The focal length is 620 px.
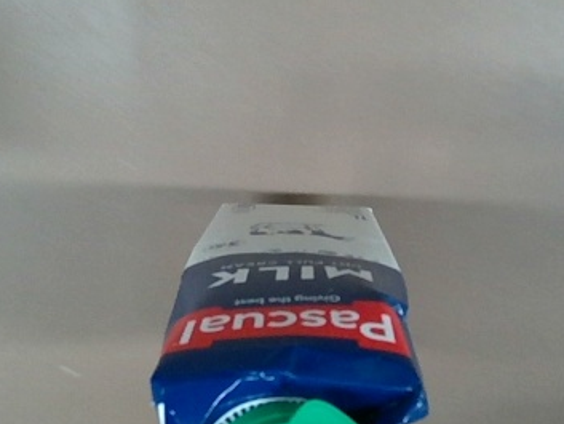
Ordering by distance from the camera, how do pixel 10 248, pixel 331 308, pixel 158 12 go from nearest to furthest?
pixel 331 308 → pixel 158 12 → pixel 10 248

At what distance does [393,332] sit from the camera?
0.489 ft

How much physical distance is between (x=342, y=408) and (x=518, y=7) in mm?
269

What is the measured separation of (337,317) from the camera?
0.15 meters

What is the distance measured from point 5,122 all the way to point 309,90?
162 millimetres

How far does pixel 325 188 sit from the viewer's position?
1.141 ft

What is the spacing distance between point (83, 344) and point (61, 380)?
2.8 centimetres

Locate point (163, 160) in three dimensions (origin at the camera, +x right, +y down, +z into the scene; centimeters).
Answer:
(-6.4, -2.8, 34.5)

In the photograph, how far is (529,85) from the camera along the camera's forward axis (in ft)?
1.09

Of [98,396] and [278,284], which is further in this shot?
[98,396]

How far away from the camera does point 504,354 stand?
37.1 centimetres

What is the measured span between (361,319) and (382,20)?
217mm

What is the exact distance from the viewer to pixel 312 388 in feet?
0.42

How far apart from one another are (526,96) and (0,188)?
0.29m

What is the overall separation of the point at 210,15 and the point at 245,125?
0.06m

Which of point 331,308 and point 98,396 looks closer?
point 331,308

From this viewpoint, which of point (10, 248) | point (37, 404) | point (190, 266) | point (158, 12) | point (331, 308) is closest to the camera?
point (331, 308)

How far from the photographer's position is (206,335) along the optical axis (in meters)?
0.15

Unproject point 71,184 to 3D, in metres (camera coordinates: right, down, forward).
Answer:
(-0.115, -0.014, 0.349)

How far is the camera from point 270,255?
0.656 ft

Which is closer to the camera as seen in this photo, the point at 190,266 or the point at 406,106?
the point at 190,266

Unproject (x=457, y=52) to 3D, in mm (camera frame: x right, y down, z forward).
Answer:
(94, -85, 329)

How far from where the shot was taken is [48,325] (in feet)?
1.21
